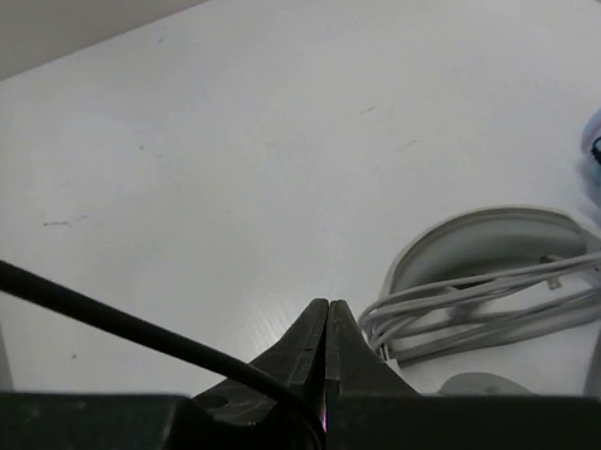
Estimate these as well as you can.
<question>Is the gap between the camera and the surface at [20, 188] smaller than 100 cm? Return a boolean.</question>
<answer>true</answer>
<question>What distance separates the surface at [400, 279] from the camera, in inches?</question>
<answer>I'd say 13.2 in.</answer>
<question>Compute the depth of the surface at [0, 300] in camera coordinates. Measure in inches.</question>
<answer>Looks like 16.7 in.</answer>
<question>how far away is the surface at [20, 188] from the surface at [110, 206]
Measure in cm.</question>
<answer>Best guess: 10.2 cm.</answer>
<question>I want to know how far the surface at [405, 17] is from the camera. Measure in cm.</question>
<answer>Around 58.7 cm.</answer>
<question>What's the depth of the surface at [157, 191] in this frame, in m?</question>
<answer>Estimated at 0.473 m.</answer>
